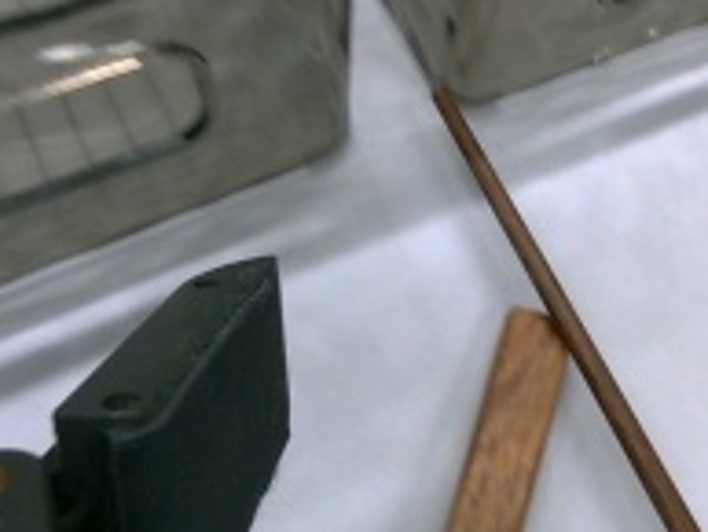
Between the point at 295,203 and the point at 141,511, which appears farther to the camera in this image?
the point at 295,203

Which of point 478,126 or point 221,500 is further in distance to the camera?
point 478,126

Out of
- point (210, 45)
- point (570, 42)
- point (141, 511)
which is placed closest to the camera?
point (141, 511)

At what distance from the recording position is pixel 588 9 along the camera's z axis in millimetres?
186

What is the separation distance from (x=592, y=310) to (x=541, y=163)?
0.04 meters

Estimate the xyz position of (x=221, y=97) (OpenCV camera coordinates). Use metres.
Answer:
(-0.025, -0.033, 0.163)

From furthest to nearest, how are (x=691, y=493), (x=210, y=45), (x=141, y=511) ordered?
(x=691, y=493)
(x=210, y=45)
(x=141, y=511)

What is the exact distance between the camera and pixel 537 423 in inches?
6.52

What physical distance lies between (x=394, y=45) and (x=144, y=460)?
0.561 feet

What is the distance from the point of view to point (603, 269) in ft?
0.63

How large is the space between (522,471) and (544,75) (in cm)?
10.5

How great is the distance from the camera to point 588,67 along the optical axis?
0.22 metres

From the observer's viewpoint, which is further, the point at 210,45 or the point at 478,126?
the point at 478,126

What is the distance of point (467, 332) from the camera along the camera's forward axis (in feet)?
0.61

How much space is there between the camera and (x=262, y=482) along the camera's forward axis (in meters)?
0.10

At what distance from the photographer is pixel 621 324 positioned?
187 mm

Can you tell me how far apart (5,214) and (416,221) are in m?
0.09

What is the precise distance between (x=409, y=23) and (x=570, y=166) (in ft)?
0.19

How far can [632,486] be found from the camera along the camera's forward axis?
0.565ft

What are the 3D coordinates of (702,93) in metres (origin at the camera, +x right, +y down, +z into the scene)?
(0.099, -0.049, 0.214)

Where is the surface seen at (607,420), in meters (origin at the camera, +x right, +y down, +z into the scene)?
(0.058, 0.035, 0.176)

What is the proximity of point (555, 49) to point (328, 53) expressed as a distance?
0.07 meters

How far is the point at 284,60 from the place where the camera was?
161 mm
